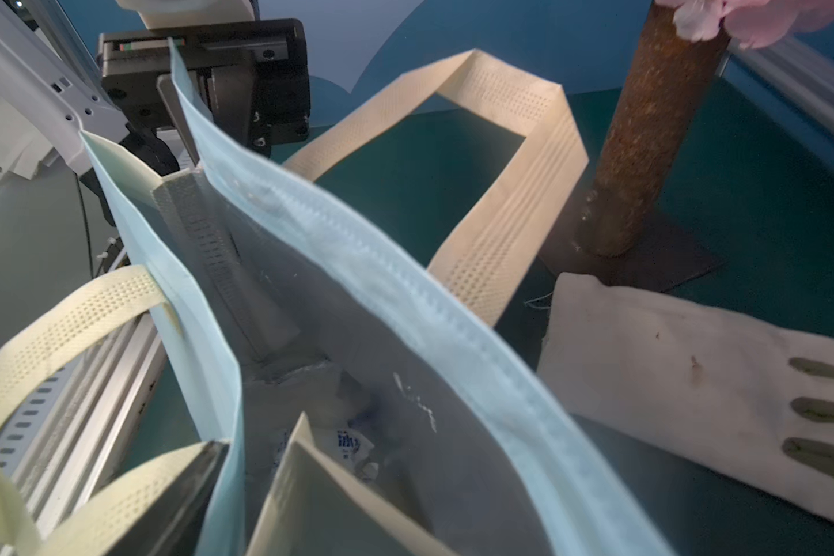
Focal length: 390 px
**Question:** How far does the arm still need to advance before the fingertips are even with the brown trunk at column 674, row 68? Use cm. Reply in plain English.
**Answer:** Something like 22.5 cm.

**Question:** On the wrist camera, does the arm need to shift up or down to be pointed dead at the brown trunk? Reply in plain English.
**Answer:** It has to go up to point at the brown trunk.

**Question:** what depth is the bag at column 789, row 408 at
Use cm. Reply in plain English.
**Answer:** Looks like 28.3 cm.

**Question:** How far to the left or right of where the gripper is pointing is the bag at column 789, row 408? Use cm. Reply in plain English.
**Answer:** Should be 31.0 cm right.

